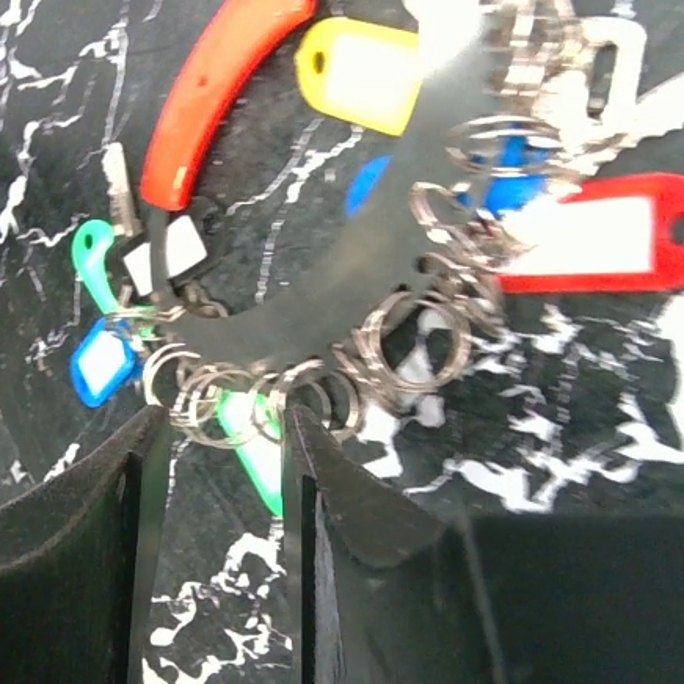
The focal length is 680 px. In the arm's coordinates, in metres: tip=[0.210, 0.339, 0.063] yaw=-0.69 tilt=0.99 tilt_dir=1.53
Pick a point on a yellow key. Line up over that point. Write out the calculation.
Yellow key: at (360, 80)
Spot straight below the gripper: (337, 387)
Offset right in the image ≈ 0.010 m
Offset up in the image ≈ 0.076 m
Image right, in the arm's axes = (cos(yaw), sin(yaw)) = (cos(-0.69), sin(-0.69)) = (0.771, -0.637)
Image up, in the arm's axes = (-sin(yaw), cos(yaw)) = (0.637, 0.771)
Move = offset right * image right + offset up * image up = 0.010 * (0.771, -0.637) + 0.076 * (0.637, 0.771) = (0.056, 0.052) m
New position = tip + move = (0.210, 0.339) + (0.056, 0.052) = (0.266, 0.391) m
Length of the move = sqrt(0.056^2 + 0.052^2) = 0.076 m
Lined up already (within 0.02 m)? 0.076 >= 0.02, so no
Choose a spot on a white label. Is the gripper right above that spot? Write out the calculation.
White label: at (590, 237)
Spot straight below the gripper: (337, 387)
Offset right in the image ≈ 0.061 m
Offset up in the image ≈ 0.039 m
Image right, in the arm's axes = (cos(yaw), sin(yaw)) = (cos(-0.69), sin(-0.69)) = (0.771, -0.637)
Image up, in the arm's axes = (-sin(yaw), cos(yaw)) = (0.637, 0.771)
Move = offset right * image right + offset up * image up = 0.061 * (0.771, -0.637) + 0.039 * (0.637, 0.771) = (0.072, -0.009) m
New position = tip + move = (0.210, 0.339) + (0.072, -0.009) = (0.282, 0.330) m
Length of the move = sqrt(0.072^2 + (-0.009)^2) = 0.073 m
Lined up (within 0.02 m)? 0.073 >= 0.02, so no
